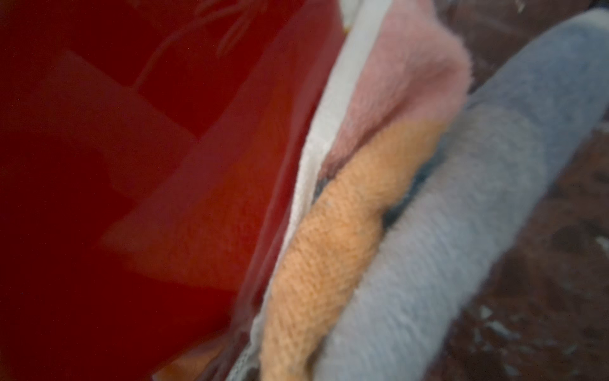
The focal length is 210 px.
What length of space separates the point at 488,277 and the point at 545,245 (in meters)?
0.03

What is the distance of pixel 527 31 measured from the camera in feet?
0.49

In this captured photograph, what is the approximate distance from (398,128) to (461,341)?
0.12 meters

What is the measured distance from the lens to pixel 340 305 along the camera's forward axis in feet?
0.20

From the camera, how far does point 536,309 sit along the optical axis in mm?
112

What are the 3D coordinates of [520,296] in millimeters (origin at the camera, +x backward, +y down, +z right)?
(-115, 52, 120)

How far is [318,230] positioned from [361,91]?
0.126 feet

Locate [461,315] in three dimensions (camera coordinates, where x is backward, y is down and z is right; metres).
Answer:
(-0.120, 0.065, 0.092)

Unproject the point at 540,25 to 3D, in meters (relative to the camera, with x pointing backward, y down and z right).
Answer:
(-0.148, -0.107, 0.168)

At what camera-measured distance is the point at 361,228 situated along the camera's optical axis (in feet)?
0.20

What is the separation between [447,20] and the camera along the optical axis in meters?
0.17

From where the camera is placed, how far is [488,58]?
0.15m

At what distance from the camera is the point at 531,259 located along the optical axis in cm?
11.8

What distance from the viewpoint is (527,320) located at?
0.11 metres

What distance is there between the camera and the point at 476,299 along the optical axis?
12.0 cm

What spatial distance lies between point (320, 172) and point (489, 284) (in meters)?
0.13

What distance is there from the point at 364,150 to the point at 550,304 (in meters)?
0.14
